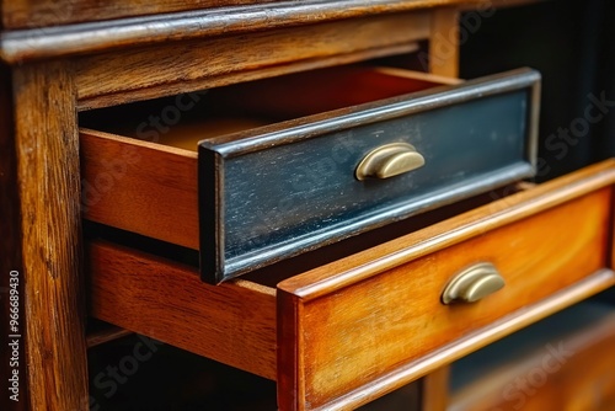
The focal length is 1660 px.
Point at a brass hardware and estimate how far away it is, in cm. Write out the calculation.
Location: (389, 161)
Endpoints: (354, 172), (420, 154)
Apparent span = √((420 - 354)² + (172 - 154)²) = 68 px
Real span ≈ 7.4 cm
Distance = focal length × real span / apparent span = 1660 × 7.4 / 68 = 180.6 cm
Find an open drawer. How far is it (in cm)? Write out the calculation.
Location: (303, 159)
Endpoints: (85, 188), (535, 126)
Apparent span = √((535 - 85)² + (188 - 126)²) = 454 px
Real span ≈ 49.4 cm
Distance = focal length × real span / apparent span = 1660 × 49.4 / 454 = 180.6 cm
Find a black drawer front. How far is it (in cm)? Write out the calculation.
Location: (327, 155)
Endpoints: (202, 222), (536, 111)
Apparent span = √((536 - 202)² + (222 - 111)²) = 352 px
Real span ≈ 38.0 cm
Distance = focal length × real span / apparent span = 1660 × 38.0 / 352 = 179.2 cm
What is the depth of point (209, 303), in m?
1.717
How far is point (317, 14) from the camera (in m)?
1.854
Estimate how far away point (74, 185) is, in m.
1.742
